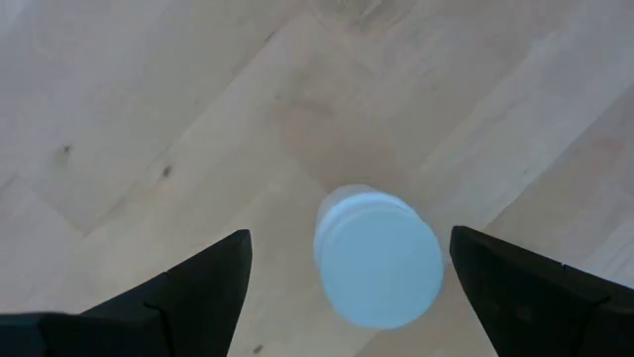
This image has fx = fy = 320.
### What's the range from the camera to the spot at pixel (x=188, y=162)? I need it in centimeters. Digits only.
15.6

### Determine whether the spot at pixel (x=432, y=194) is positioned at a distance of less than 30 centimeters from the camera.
yep

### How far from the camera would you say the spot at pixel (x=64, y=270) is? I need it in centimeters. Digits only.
16.1

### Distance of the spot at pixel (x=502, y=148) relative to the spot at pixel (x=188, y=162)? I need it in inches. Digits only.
6.0

